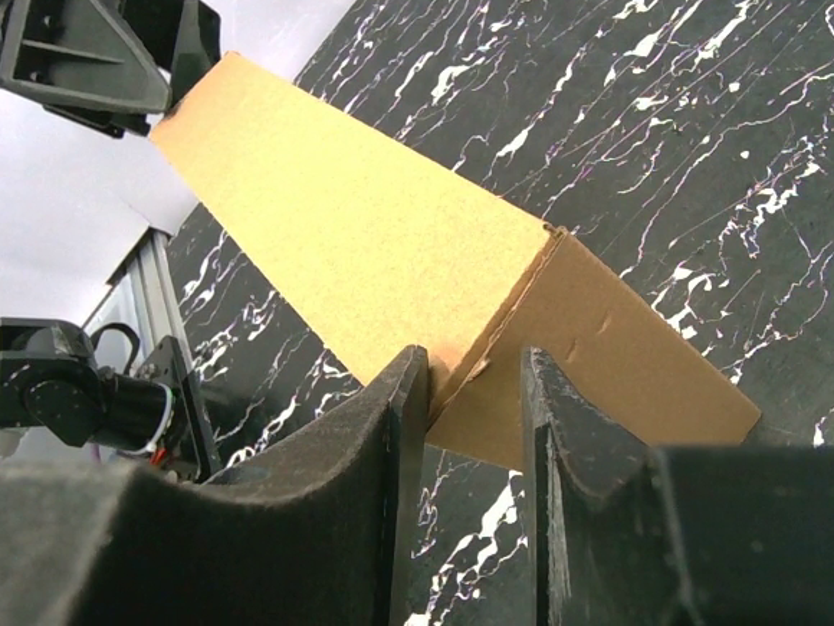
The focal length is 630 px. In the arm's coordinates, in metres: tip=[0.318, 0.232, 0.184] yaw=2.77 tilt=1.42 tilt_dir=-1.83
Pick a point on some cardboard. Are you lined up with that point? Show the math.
Cardboard: at (406, 262)
Going straight down, the gripper lands at: (474, 361)
Error right in the picture ≈ -0.019 m
Error up in the picture ≈ 0.031 m
Picture right, in the arm's axes = (cos(yaw), sin(yaw)) = (cos(2.77), sin(2.77)) = (-0.932, 0.363)
Picture up, in the arm's axes = (-sin(yaw), cos(yaw)) = (-0.363, -0.932)
Move = error right * picture right + error up * picture up = -0.019 * (-0.932, 0.363) + 0.031 * (-0.363, -0.932) = (0.006, -0.036) m
New position = tip + move = (0.318, 0.232) + (0.006, -0.036) = (0.324, 0.196) m
Length of the move = sqrt(0.006^2 + (-0.036)^2) = 0.036 m
Lined up (within 0.02 m)? 0.036 >= 0.02, so no
